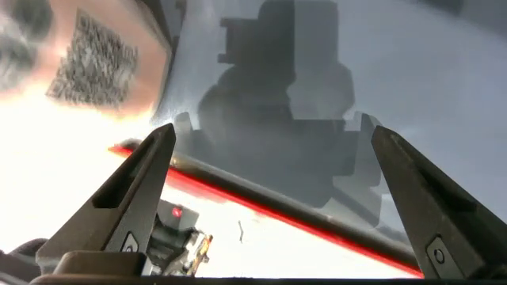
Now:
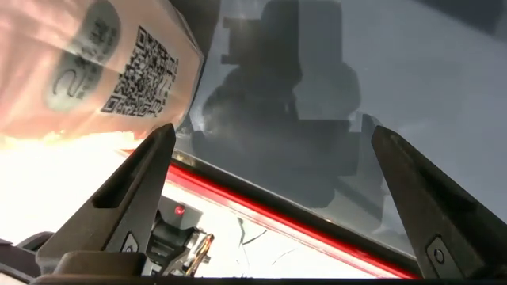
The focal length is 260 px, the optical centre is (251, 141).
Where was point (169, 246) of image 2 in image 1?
[169, 247]
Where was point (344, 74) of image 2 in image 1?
[339, 72]
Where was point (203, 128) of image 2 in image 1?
[197, 128]
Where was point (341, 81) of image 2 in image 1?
[336, 80]
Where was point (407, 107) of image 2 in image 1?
[403, 105]
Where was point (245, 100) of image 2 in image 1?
[240, 99]
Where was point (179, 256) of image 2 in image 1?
[179, 257]
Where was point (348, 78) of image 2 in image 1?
[343, 77]
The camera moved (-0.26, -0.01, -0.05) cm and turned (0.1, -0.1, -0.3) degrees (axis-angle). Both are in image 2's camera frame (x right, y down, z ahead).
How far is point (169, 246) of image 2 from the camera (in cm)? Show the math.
Same point in image 1: (169, 247)
Lens distortion: small
Without the rotation = (169, 247) rotated by (-0.1, 0.1, 0.3) degrees = (169, 247)
Parallax in y = 247 - 246 = 1 px, too small to triangulate
Depth by eye ≈ 81.7 cm
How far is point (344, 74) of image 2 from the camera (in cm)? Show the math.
Same point in image 1: (339, 72)
Lens distortion: small
Without the rotation = (339, 72) rotated by (-0.1, 0.1, 0.3) degrees = (340, 73)
Parallax in x = 340 - 344 = -4 px, too small to triangulate
Depth by eye ≈ 14.4 cm
